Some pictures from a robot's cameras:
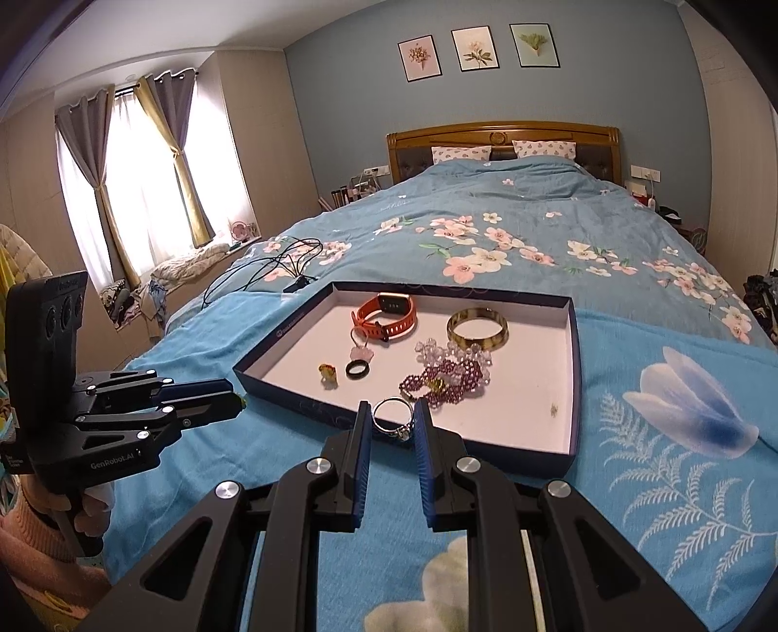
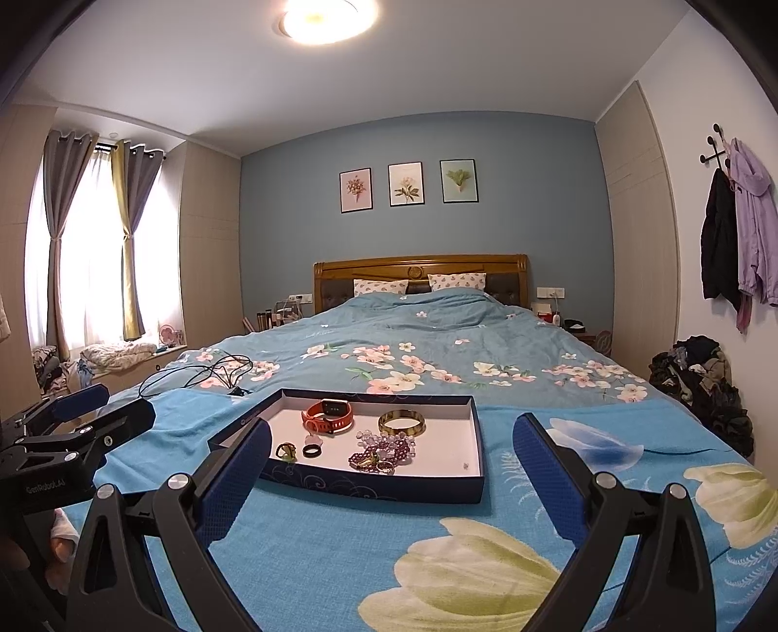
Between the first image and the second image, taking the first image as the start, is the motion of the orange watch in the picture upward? no
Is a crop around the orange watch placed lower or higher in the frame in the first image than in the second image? higher
